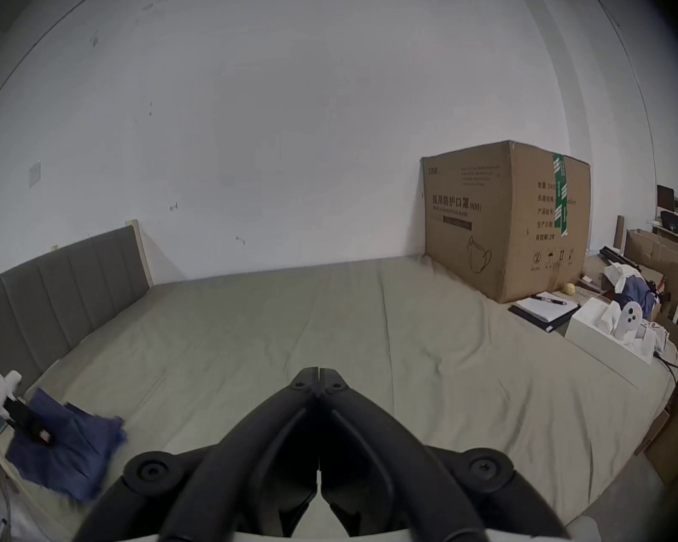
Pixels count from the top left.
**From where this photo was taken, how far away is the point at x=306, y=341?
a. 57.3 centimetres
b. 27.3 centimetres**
a.

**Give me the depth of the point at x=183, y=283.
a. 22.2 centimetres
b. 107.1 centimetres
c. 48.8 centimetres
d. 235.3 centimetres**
b.

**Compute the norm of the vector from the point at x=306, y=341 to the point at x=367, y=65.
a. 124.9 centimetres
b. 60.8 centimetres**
a.

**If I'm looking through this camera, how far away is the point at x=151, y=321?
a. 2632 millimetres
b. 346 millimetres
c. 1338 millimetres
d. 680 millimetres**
d.

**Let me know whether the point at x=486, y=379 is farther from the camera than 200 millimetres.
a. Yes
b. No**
a.

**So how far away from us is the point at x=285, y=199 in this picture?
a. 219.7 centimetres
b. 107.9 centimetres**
b.

